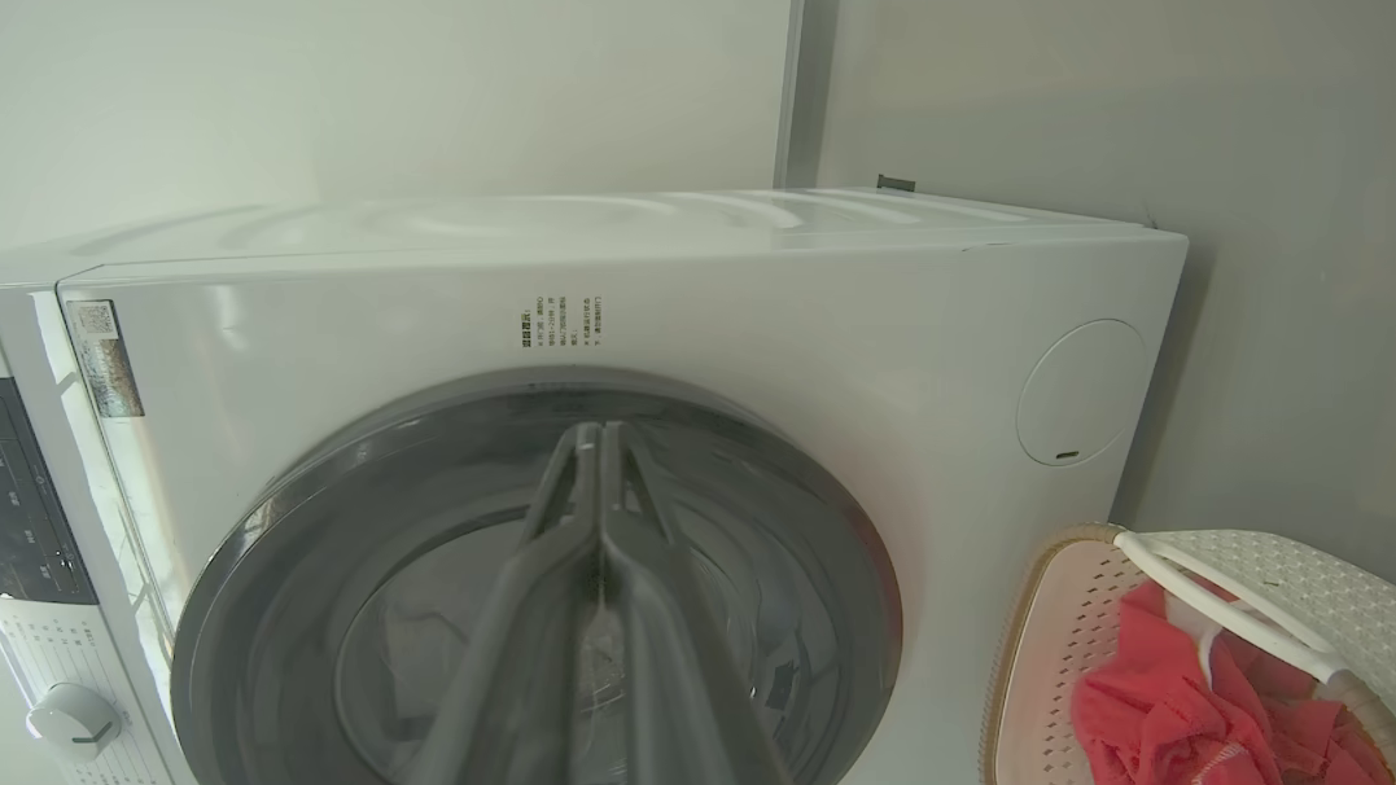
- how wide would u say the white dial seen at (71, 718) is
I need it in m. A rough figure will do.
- About 0.06 m.
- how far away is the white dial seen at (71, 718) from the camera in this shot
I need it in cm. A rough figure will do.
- About 44 cm.
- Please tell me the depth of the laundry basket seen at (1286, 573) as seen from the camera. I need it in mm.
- About 343 mm.
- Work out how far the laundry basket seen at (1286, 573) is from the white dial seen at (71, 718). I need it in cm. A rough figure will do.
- About 78 cm.
